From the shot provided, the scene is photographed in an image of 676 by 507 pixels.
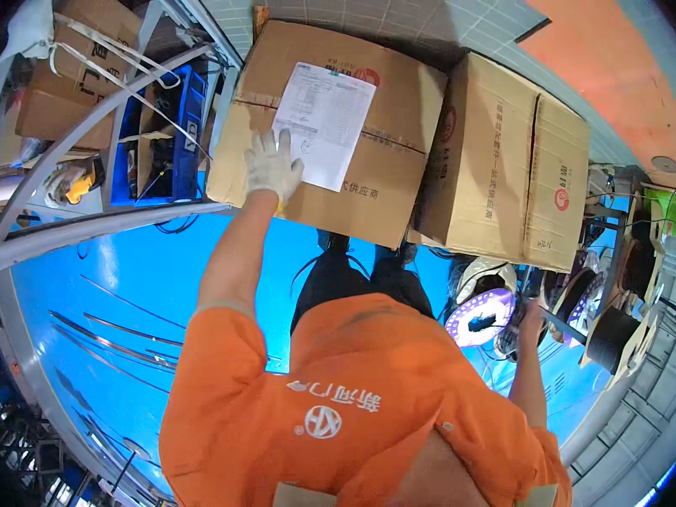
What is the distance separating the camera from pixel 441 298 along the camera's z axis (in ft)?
4.36

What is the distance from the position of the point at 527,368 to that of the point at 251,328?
1.648 ft

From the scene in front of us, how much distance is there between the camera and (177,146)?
0.64 m

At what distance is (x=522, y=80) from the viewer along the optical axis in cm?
45.3

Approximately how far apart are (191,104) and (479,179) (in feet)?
2.97

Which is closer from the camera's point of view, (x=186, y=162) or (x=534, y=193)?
(x=534, y=193)

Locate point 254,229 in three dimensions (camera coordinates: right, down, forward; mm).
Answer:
(-130, -37, 391)

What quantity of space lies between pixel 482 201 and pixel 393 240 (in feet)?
0.82

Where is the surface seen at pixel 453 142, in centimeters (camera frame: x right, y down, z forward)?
(28.7, -27.3, 55.3)

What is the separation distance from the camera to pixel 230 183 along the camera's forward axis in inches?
23.96

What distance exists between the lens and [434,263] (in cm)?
127.8

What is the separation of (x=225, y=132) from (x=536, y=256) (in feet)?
3.10

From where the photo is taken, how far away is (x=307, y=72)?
0.53 m

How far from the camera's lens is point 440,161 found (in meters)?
0.62

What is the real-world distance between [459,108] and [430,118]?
0.09 m

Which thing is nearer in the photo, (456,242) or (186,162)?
(456,242)

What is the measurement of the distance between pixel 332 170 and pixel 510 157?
475mm

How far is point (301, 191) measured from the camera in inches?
24.13

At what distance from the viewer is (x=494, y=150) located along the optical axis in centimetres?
53.1

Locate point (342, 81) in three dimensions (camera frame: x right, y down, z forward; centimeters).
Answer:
(1.1, -42.3, 53.8)
